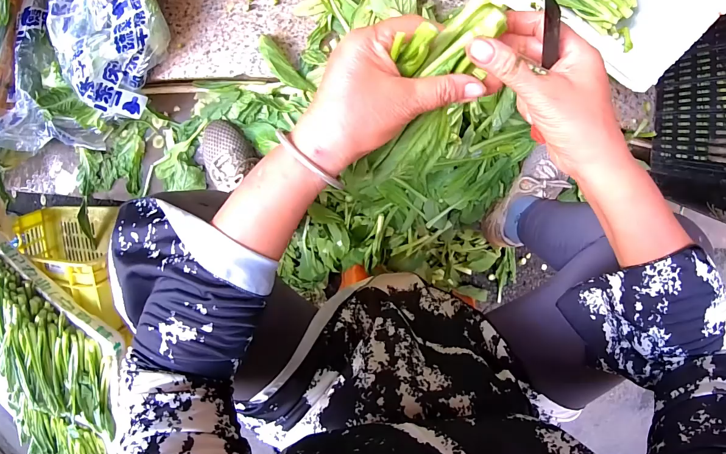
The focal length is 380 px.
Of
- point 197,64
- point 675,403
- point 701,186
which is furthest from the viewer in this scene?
point 197,64

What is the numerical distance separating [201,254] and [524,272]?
2.531 feet

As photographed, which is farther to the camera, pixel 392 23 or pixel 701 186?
pixel 701 186

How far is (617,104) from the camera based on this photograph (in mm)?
529

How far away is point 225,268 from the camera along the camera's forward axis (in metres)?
0.226

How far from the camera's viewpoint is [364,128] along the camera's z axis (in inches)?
8.60

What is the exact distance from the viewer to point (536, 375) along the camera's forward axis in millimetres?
358

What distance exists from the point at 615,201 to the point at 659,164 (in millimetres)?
490

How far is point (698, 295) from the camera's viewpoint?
7.28 inches

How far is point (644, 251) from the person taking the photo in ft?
0.663

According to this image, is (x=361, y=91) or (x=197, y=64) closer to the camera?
(x=361, y=91)

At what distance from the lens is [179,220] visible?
0.240 meters

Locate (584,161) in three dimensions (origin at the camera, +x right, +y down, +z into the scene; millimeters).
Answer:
(132, -40, 196)

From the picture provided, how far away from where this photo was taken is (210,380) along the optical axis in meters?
0.244

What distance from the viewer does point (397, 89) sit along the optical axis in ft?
0.710

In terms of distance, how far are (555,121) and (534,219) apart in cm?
37.0

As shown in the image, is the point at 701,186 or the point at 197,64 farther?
the point at 197,64

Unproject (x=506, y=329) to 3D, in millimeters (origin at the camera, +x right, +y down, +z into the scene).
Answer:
(166, 123, 409)

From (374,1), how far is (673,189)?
1.924 feet

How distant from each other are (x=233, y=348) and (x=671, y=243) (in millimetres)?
317

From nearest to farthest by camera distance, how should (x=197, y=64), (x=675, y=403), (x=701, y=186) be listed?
(x=675, y=403)
(x=701, y=186)
(x=197, y=64)

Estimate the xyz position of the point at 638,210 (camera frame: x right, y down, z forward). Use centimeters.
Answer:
(17.6, -1.0, 19.4)

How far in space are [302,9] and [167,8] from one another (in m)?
0.252
